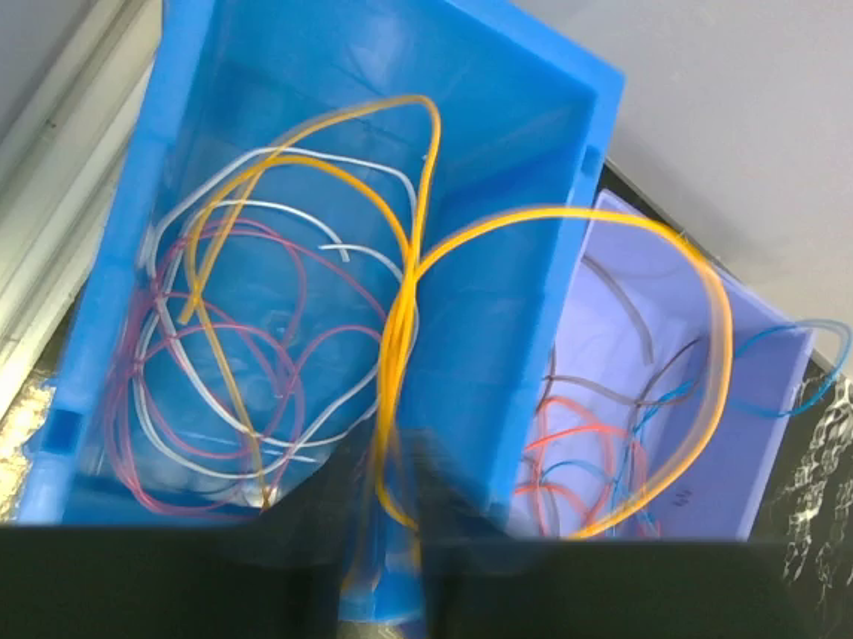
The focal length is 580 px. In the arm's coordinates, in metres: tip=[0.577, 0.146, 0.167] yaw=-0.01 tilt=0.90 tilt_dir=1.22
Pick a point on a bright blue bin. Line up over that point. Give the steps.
Bright blue bin: at (246, 67)
Where the gripper would land: (272, 393)
Offset right in the picture ≈ -0.015 m
Offset up in the picture ≈ 0.146 m
Picture right, in the arm's axes = (cos(yaw), sin(yaw)) = (cos(-0.01), sin(-0.01)) = (1.000, -0.010)
Picture up, in the arm's axes = (-sin(yaw), cos(yaw)) = (0.010, 1.000)
Move = offset right × picture right + offset up × picture up = -0.015 × (1.000, -0.010) + 0.146 × (0.010, 1.000) = (-0.014, 0.146) m
New position = tip + move = (0.577, 0.146) + (-0.014, 0.146) = (0.563, 0.292) m
Length of the move = √((-0.014)² + 0.146²) = 0.147 m
Lined up to begin with (within 0.02 m)? 0.147 ≥ 0.02, so no
